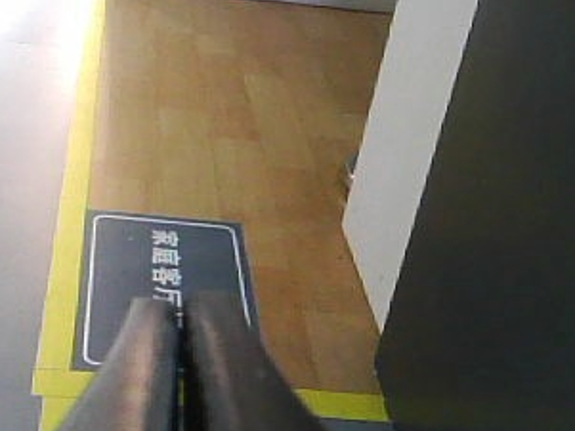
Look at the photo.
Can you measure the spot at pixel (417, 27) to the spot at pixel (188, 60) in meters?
1.06m

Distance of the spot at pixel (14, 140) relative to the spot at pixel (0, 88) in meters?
0.26m

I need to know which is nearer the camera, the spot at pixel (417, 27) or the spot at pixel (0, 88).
the spot at pixel (417, 27)

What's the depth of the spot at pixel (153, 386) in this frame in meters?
0.09m

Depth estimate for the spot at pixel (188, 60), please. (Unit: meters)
2.52m

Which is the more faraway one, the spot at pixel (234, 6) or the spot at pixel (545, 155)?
the spot at pixel (234, 6)

